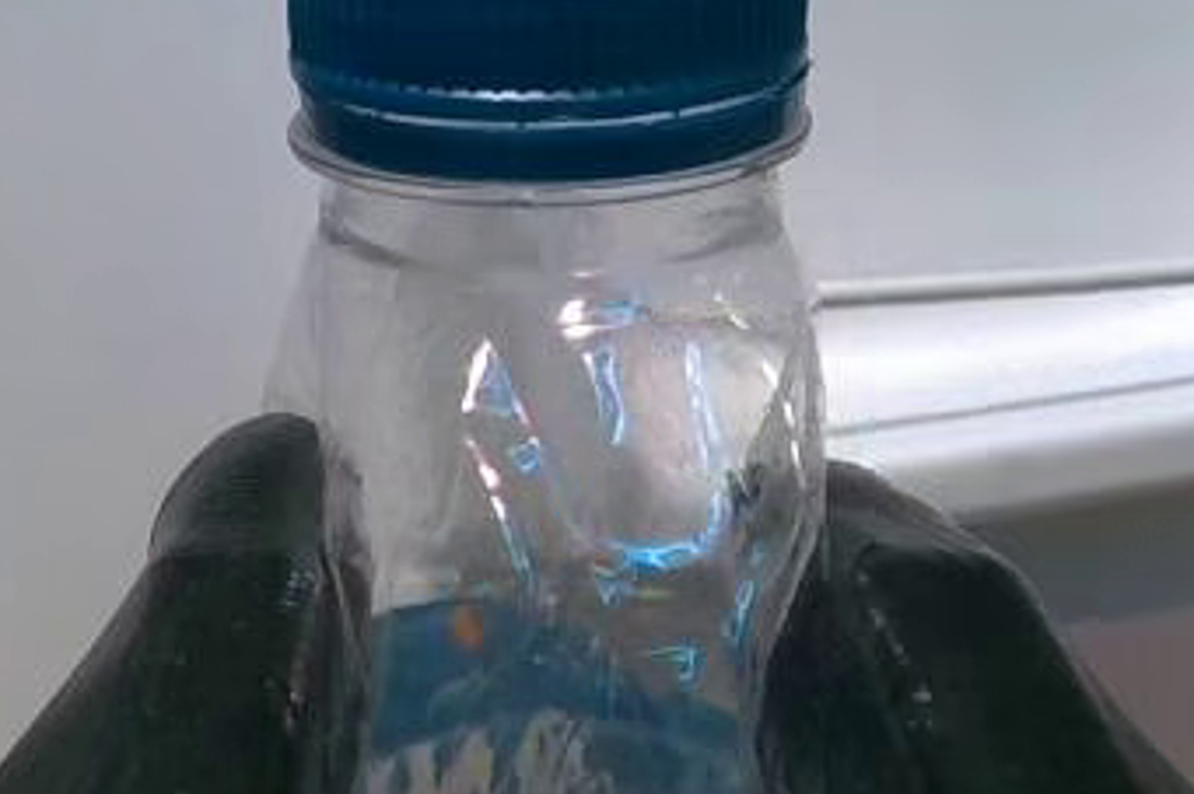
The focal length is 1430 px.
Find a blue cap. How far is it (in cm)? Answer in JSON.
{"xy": [544, 29], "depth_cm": 7.0}
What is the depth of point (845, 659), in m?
0.075
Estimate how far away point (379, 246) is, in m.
0.081
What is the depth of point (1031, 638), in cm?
7.1
